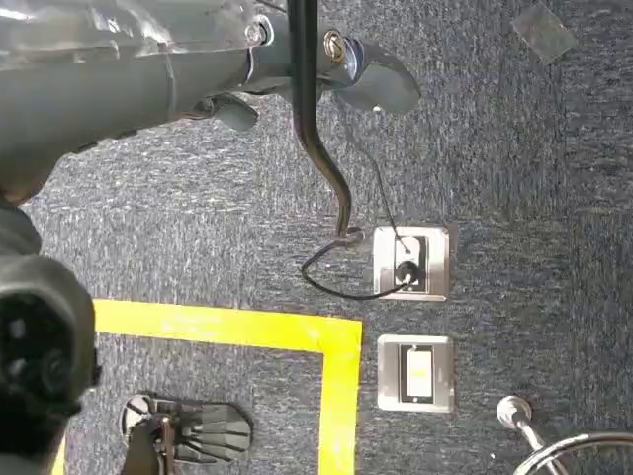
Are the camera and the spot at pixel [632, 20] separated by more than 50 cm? Yes.
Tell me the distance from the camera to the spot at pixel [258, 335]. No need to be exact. Maybe 72 cm.
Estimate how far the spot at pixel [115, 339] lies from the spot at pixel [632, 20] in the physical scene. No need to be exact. It comes to 100 cm.
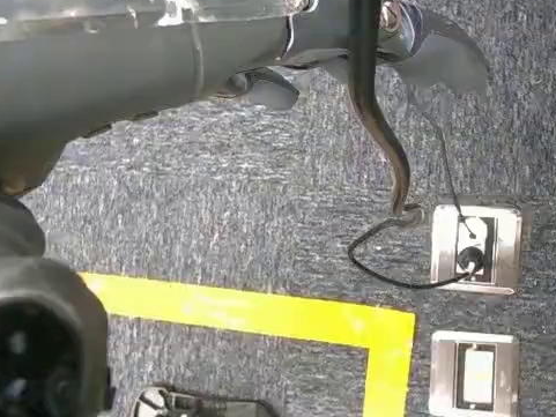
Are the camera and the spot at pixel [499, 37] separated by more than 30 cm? Yes.
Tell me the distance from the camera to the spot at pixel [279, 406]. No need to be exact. Maybe 73 cm.
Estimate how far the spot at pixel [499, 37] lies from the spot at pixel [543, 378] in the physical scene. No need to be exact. It comes to 47 cm.
